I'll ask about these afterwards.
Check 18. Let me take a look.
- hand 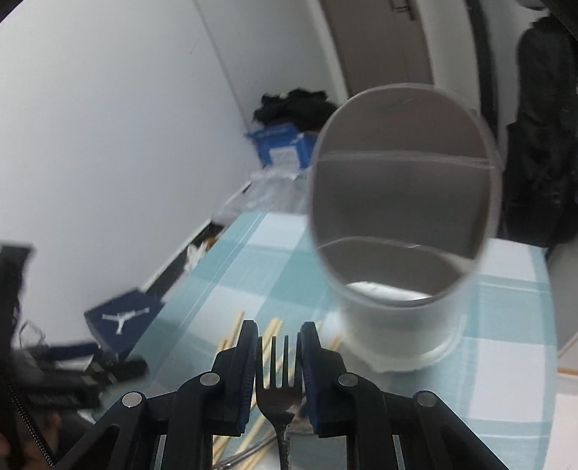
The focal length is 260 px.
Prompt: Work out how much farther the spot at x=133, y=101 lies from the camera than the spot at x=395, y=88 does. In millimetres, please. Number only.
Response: 608

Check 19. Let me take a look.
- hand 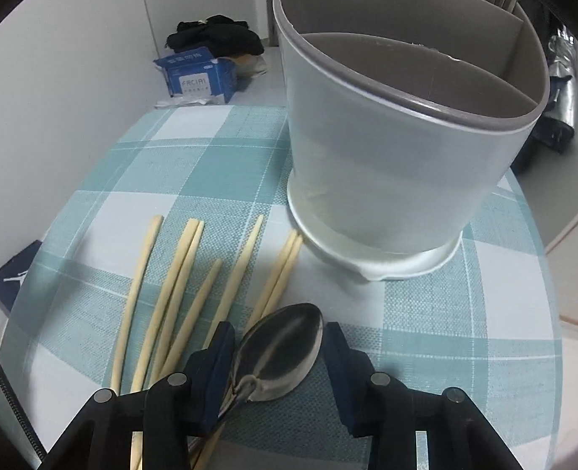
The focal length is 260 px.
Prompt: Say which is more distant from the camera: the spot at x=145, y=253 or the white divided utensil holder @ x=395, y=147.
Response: spot at x=145, y=253

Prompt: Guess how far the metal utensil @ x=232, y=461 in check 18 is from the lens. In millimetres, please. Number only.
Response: 140

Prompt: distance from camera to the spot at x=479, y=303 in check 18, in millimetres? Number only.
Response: 186

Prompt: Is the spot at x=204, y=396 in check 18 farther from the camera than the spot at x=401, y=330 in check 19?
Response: No.

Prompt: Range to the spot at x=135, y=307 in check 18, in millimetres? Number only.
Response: 708

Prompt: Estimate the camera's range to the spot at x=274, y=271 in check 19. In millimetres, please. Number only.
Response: 136

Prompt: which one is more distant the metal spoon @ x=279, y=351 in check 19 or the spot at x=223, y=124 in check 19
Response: spot at x=223, y=124 in check 19

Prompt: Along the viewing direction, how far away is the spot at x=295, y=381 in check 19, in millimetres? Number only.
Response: 99

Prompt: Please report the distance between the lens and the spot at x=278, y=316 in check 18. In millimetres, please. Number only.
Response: 245

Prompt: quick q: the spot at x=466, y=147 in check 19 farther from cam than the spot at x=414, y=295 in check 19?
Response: No.

